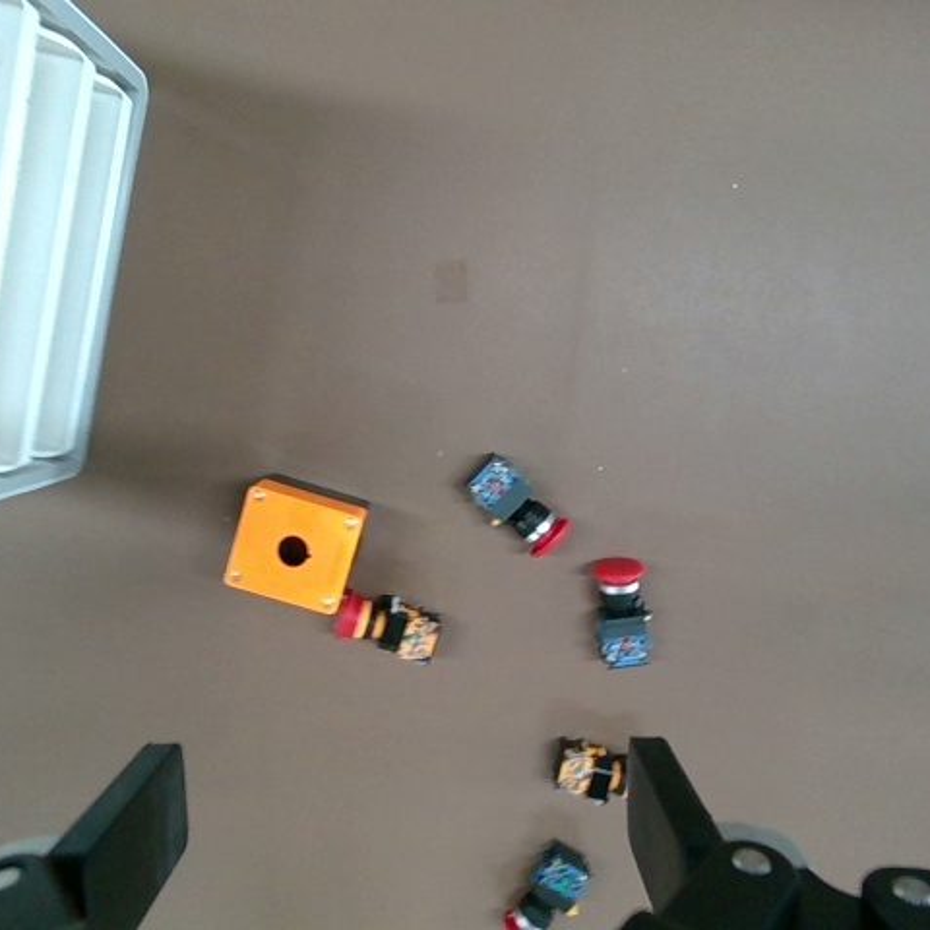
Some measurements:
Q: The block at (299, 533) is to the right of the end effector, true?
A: No
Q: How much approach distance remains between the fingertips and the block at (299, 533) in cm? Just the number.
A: 33.7
